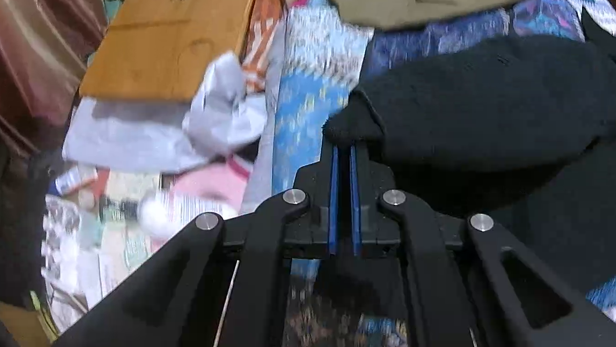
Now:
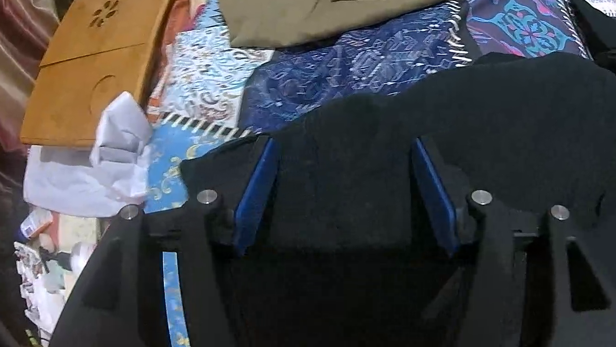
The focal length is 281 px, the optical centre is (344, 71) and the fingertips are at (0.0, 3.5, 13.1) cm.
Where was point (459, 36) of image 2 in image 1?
[509, 33]
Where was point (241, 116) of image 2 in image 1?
[362, 71]
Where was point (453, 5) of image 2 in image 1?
[503, 12]
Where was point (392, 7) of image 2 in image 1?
[463, 9]
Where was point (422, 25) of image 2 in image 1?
[484, 23]
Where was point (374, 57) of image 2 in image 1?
[455, 42]
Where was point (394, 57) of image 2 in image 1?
[468, 42]
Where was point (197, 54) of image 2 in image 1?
[317, 24]
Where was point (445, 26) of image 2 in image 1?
[500, 26]
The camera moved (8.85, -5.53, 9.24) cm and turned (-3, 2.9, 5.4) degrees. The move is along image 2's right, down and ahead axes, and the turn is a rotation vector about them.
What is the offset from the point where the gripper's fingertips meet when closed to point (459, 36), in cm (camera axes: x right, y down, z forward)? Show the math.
Match in image 1: (509, 33)
Lens distortion: too large to triangulate
Depth ≈ 22.1 cm
Right of the camera ≈ 9.7 cm
Down from the camera ≈ -2.9 cm
From the fingertips = (right, down, depth) - fingertips = (9.7, -2.9, 22.1) - (0.0, 3.5, 13.1) = (9.7, -6.4, 9.0) cm
Between the fingers? no
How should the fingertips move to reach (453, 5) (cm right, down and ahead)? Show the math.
Match in image 1: (503, 12)
Lens distortion: too large to triangulate
Depth ≈ 25.3 cm
Right of the camera ≈ 10.5 cm
Down from the camera ≈ -6.4 cm
From the fingertips = (right, down, depth) - fingertips = (10.5, -6.4, 25.3) - (0.0, 3.5, 13.1) = (10.5, -9.9, 12.2) cm
Between the fingers? no
